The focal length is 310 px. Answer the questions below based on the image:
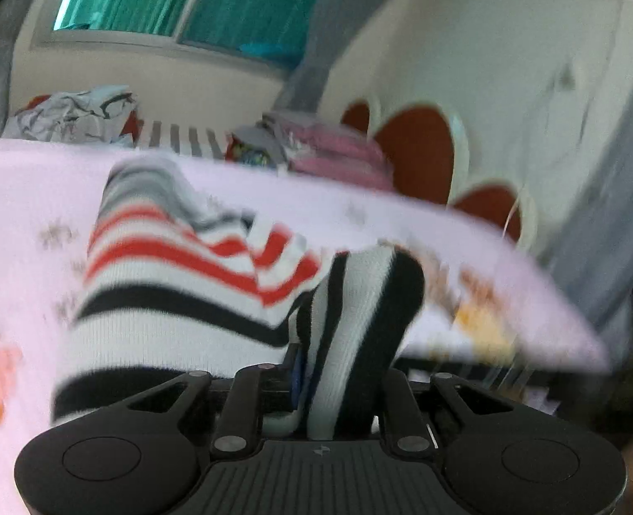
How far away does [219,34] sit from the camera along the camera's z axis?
1.346 m

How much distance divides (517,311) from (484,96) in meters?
1.088

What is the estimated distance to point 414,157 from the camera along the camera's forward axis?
131.8 centimetres

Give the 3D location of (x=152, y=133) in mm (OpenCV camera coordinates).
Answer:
(-786, -607, 1261)

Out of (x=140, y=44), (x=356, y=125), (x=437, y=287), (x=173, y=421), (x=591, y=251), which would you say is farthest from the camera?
(x=356, y=125)

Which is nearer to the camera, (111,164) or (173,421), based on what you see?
(173,421)

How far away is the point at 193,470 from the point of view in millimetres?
47

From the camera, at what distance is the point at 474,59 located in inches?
44.04

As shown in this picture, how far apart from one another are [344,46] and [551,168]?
4.292 ft

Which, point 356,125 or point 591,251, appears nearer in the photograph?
point 591,251

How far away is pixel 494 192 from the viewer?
0.993 m

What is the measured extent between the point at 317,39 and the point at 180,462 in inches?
73.07

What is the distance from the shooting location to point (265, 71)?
60.62 inches

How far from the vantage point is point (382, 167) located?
112.4 cm

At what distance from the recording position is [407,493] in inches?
1.66

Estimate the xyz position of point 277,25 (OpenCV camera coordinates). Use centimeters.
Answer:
(-23.7, -136.6, 144.1)

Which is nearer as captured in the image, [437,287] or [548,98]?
[437,287]

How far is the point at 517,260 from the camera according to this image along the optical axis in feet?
2.321

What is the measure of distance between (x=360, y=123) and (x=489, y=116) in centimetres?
77.6

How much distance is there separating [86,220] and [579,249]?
3.686 ft

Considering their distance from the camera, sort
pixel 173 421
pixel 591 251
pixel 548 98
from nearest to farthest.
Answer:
pixel 173 421
pixel 591 251
pixel 548 98

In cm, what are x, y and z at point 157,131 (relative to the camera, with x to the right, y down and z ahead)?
(-78.0, -63.1, 129.6)

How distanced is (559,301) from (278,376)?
0.825m
